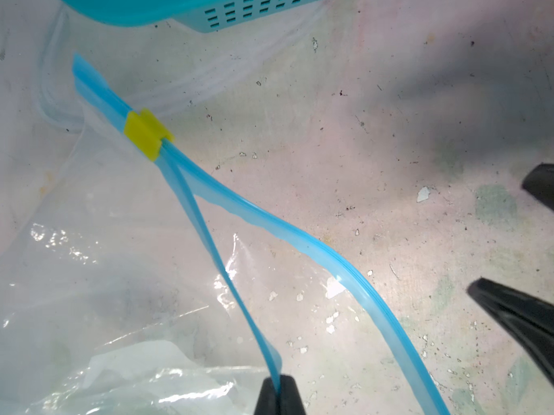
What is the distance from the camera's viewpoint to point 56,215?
208 mm

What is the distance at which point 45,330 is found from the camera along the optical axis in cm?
21.6

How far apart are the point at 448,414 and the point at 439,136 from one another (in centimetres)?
24.6

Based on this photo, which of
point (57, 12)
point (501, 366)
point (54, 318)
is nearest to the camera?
point (57, 12)

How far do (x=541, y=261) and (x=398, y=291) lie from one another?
129 mm

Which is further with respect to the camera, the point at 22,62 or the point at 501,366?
the point at 501,366

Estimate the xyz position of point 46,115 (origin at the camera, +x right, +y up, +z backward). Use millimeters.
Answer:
(-165, 61, -199)

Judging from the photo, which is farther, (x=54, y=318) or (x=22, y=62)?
(x=54, y=318)

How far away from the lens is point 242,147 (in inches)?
8.23

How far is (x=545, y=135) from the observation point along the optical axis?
221 millimetres

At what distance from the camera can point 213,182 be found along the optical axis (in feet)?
0.69

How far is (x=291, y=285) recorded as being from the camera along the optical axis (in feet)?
0.74

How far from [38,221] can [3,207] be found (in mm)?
26

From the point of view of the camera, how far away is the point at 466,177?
222mm

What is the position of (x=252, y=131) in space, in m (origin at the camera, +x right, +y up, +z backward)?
(-0.018, 0.052, -0.208)

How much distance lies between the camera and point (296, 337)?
23.1 cm

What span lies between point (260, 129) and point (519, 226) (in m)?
0.23

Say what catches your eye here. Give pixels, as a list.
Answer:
- zipper (220, 261)
